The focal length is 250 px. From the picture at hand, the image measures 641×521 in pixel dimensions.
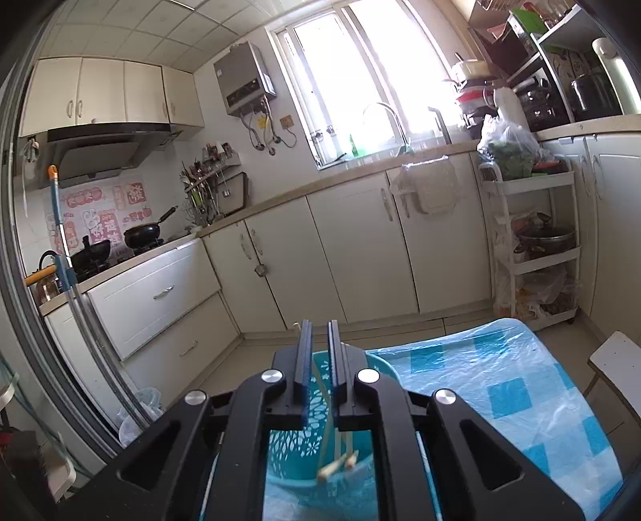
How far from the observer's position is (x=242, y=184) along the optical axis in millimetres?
1653

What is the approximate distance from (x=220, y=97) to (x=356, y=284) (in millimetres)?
1779

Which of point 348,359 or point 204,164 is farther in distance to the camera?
point 204,164

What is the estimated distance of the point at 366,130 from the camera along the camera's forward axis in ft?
4.592

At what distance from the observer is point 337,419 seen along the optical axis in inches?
2.62

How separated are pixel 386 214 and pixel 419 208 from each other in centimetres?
14.2

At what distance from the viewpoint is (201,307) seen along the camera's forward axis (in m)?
1.273

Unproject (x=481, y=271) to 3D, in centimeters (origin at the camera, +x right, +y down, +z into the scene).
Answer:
(71.3, 1.4, 92.3)

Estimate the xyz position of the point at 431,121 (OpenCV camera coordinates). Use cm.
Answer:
(70.0, -92.6, 123.6)

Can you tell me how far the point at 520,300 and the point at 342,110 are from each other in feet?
4.938

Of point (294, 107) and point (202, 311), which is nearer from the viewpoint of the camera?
point (202, 311)

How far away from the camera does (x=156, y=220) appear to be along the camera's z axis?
1599 millimetres

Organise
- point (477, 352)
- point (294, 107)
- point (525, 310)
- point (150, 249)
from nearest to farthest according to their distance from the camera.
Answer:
1. point (477, 352)
2. point (525, 310)
3. point (150, 249)
4. point (294, 107)

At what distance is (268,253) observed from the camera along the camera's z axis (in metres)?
1.237

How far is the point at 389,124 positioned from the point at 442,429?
65.42 inches

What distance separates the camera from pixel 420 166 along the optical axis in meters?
0.747

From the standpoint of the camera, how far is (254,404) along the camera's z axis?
6.4 cm
